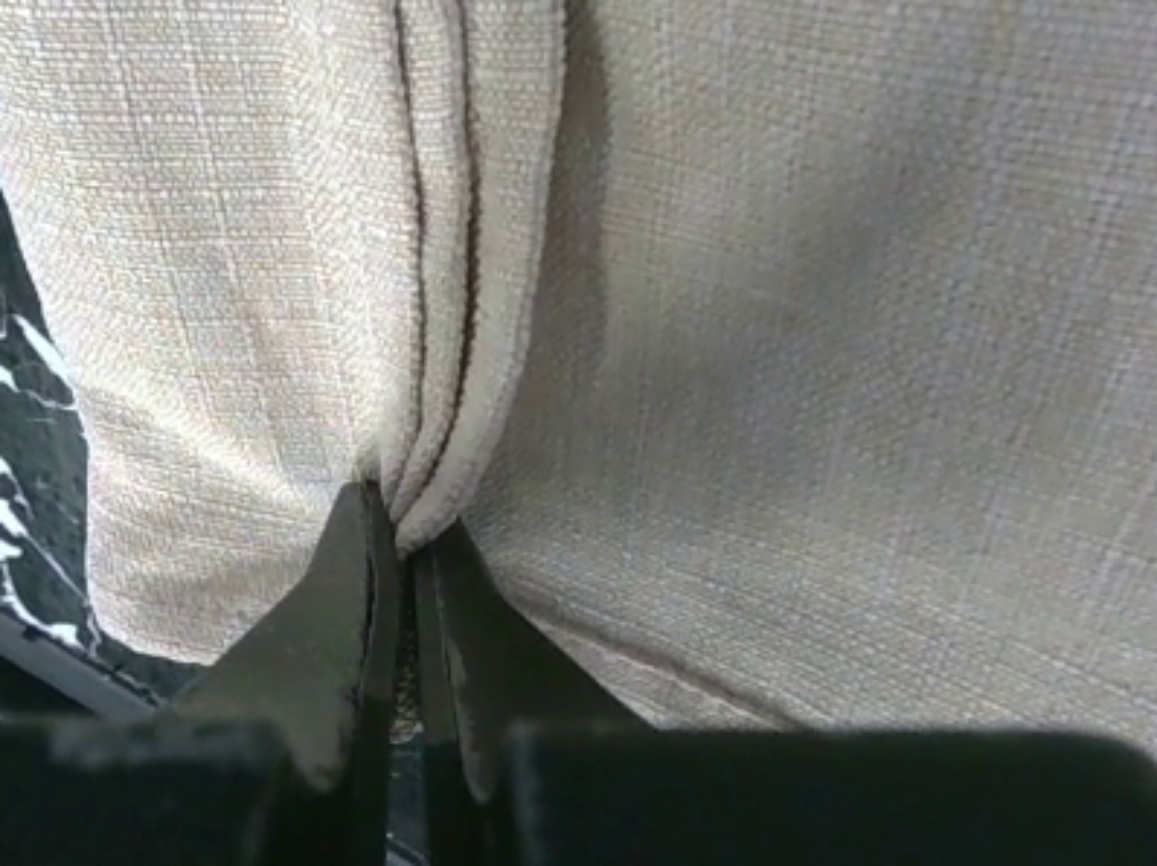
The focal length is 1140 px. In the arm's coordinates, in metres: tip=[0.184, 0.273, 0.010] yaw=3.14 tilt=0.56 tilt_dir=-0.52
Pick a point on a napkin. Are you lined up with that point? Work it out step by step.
Napkin: pixel (847, 103)
Going straight down, the gripper lands at: (412, 518)
Error right in the image ≈ 0.044 m
Error up in the image ≈ 0.066 m
Image right, in the arm's axes = (cos(yaw), sin(yaw)) = (cos(3.14), sin(3.14)) = (-1.000, 0.002)
Image up, in the arm's axes = (-sin(yaw), cos(yaw)) = (-0.002, -1.000)
Move = error right × image right + error up × image up = 0.044 × (-1.000, 0.002) + 0.066 × (-0.002, -1.000) = (-0.044, -0.066) m
Target = tip + move = (0.184, 0.273) + (-0.044, -0.066) = (0.140, 0.207) m
Length of the move = √((-0.044)² + (-0.066)²) = 0.079 m
Lined up (within 0.02 m)? 0.079 ≥ 0.02, so no
